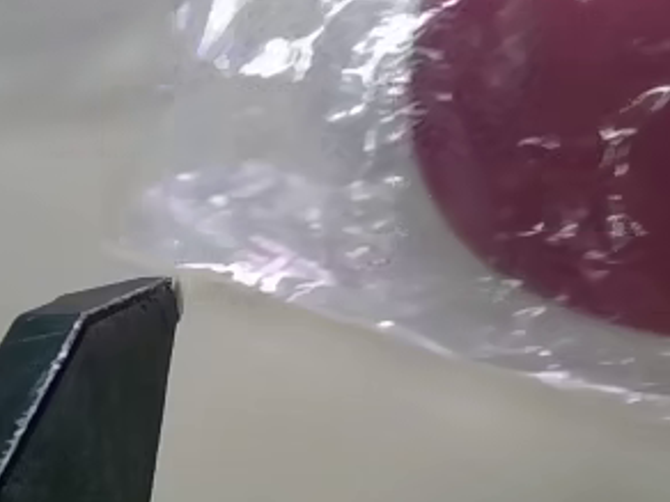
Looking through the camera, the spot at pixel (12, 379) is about 2.8 inches away.
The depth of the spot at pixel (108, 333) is 3.1 inches.
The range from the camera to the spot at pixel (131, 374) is 3.3 inches.
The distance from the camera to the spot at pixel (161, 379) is 3.8 inches.
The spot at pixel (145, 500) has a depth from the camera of 3.3 inches.
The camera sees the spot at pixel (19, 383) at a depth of 2.7 inches.
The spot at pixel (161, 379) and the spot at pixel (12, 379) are 1.1 inches apart.
